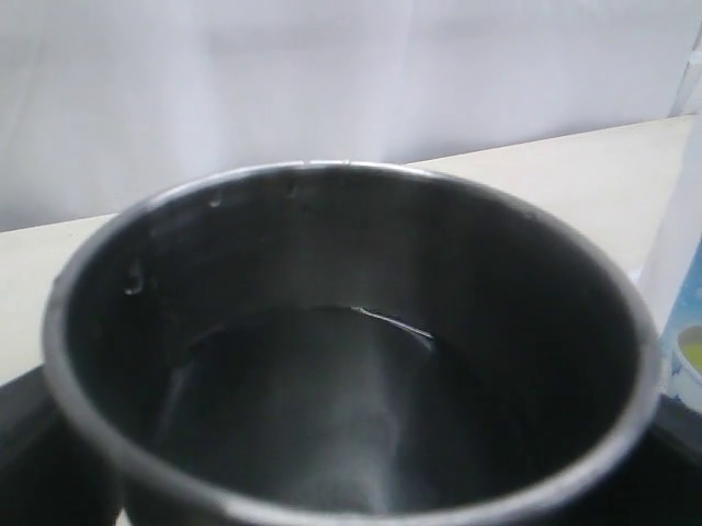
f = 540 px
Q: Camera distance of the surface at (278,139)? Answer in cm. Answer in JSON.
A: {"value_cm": 45.2}
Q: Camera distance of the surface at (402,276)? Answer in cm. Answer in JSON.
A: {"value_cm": 13.0}
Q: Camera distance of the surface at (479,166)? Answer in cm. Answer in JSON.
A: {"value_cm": 52.8}
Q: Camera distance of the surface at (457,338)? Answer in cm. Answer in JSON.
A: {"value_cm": 12.7}
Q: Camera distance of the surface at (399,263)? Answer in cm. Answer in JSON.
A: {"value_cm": 12.8}
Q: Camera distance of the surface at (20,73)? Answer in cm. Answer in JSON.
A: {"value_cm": 33.7}
